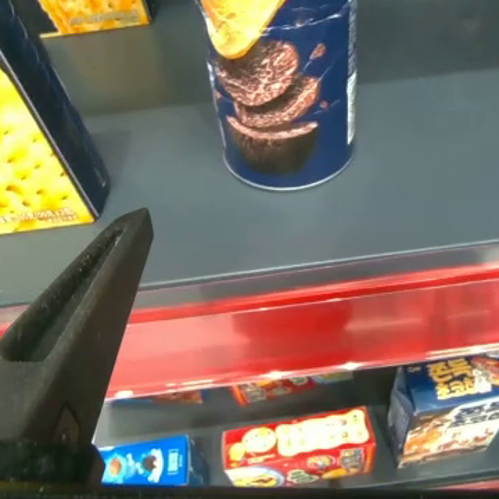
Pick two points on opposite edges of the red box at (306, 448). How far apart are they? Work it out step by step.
True size: about 15.1 cm
Endpoints: (223, 464), (373, 437)
Apparent size = sqrt((373 - 223)^2 + (464 - 437)^2) = 152 px
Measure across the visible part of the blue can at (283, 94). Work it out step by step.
True size: about 6.0 cm
Endpoints: (214, 94), (354, 94)
Apparent size = 354 - 214 = 140 px
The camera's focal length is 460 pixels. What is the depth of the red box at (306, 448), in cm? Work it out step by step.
Depth = focal length * true size / apparent size = 460 * 15.1 / 152 = 45.7 cm
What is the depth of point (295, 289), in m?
0.18
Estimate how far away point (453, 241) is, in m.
0.19
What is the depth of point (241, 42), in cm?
16.3
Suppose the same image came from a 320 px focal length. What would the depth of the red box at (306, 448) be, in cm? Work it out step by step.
Depth = focal length * true size / apparent size = 320 * 15.1 / 152 = 31.8 cm
